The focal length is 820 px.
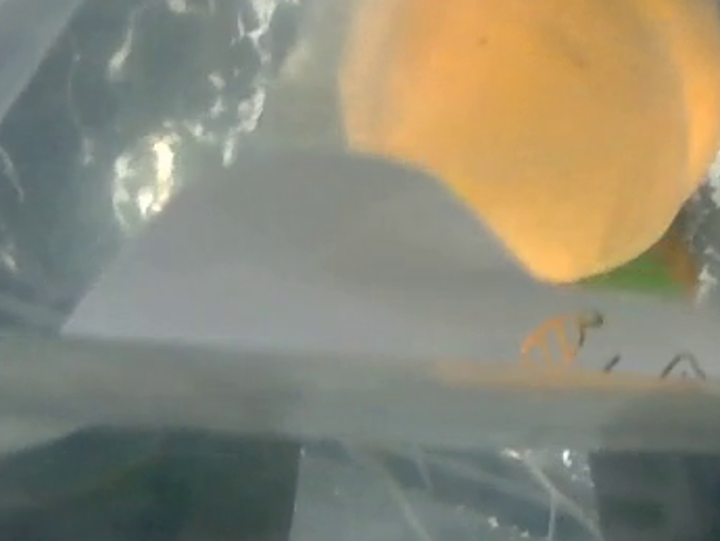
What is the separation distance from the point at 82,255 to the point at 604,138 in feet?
0.781

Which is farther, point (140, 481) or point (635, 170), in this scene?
point (635, 170)

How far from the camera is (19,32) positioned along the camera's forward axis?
0.863ft

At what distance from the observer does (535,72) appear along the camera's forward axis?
0.141 meters

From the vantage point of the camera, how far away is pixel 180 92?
255 mm

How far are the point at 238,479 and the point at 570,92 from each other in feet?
0.279

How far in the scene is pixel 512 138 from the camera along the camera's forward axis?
0.145 m

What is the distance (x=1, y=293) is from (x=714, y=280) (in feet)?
0.950

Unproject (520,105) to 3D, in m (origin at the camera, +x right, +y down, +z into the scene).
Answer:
(0.029, -0.029, 0.143)

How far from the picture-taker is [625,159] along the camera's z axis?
14.5cm

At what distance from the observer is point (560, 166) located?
5.70 inches

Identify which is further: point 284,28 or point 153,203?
point 153,203

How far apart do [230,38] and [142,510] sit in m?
0.182

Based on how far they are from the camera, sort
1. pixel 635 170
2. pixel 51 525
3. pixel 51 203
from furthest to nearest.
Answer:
pixel 51 203 > pixel 635 170 > pixel 51 525

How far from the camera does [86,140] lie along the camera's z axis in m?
0.284

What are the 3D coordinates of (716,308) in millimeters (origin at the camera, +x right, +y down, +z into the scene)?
(105, 11, 232)

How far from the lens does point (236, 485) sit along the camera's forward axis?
104 millimetres

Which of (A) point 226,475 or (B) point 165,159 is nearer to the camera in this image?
(A) point 226,475

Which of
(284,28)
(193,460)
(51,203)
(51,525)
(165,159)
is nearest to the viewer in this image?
(51,525)

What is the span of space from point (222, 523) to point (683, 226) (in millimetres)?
164

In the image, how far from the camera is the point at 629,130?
0.469ft

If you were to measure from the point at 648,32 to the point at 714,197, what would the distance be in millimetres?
86

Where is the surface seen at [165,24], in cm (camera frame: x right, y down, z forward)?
(-5.6, -7.2, 23.9)
